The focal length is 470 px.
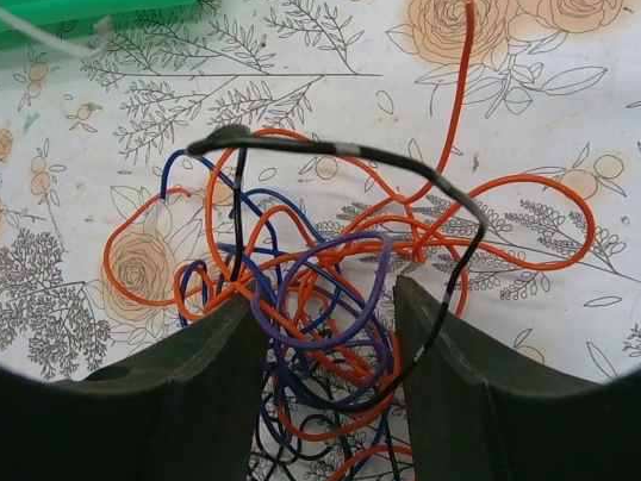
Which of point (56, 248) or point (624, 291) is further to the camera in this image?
point (56, 248)

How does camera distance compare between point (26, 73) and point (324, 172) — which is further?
point (26, 73)

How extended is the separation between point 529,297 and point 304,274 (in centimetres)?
7.7

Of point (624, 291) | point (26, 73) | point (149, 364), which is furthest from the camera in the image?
point (26, 73)

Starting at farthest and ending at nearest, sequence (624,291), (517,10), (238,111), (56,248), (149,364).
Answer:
(56,248)
(238,111)
(517,10)
(624,291)
(149,364)

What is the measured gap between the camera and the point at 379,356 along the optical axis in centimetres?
16.0

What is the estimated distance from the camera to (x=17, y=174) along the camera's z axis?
242 mm

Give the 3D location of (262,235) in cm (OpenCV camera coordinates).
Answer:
(-2.3, -0.2, 18.8)

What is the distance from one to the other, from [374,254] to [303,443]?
75mm

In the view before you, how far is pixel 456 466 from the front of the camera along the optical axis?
74mm

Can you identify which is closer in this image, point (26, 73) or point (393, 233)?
point (393, 233)

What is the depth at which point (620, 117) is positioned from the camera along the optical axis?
14.8cm

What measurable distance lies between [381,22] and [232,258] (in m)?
0.111

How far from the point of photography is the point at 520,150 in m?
0.158

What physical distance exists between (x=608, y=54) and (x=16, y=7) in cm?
24.0

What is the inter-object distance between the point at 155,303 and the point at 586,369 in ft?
0.542

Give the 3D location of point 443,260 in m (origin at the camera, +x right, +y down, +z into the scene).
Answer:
(0.043, 0.007, 0.163)

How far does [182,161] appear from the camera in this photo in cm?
20.7

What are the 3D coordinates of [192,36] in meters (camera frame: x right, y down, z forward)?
(-0.059, -0.094, 0.213)

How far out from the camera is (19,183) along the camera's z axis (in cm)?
24.0

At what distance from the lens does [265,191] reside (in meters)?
0.189

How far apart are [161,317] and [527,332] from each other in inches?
5.68

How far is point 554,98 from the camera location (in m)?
0.156
